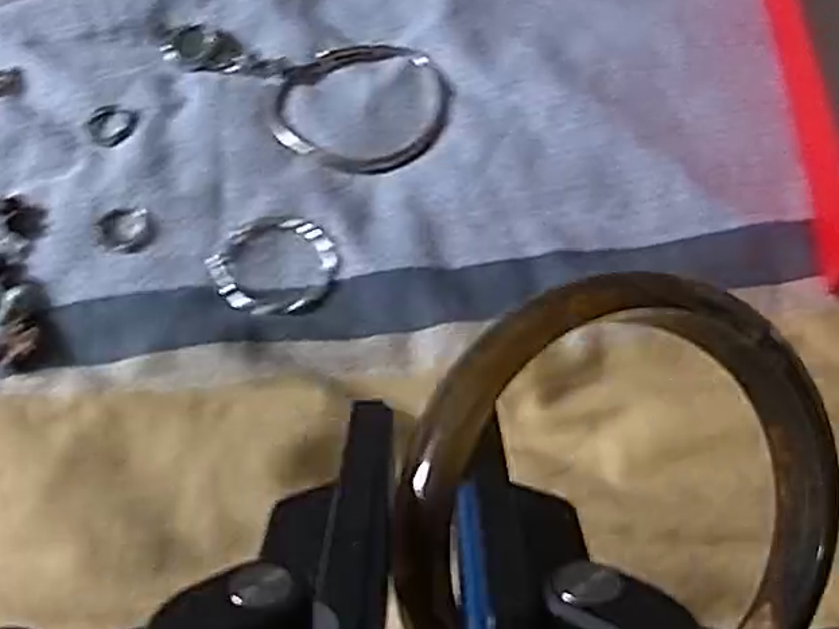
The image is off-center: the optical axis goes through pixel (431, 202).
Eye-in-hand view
[request] Identify the silver jewelry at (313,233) and give its position relative to the camera as x, y, z in cm, using the axes x right, y down, z forward.
[reply] (-3.9, 0.9, 28.8)
